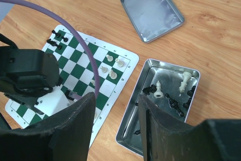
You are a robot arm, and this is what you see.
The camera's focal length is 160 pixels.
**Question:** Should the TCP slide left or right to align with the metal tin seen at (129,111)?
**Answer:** Right

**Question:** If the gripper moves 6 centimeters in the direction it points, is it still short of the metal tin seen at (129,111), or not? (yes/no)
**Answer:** Yes

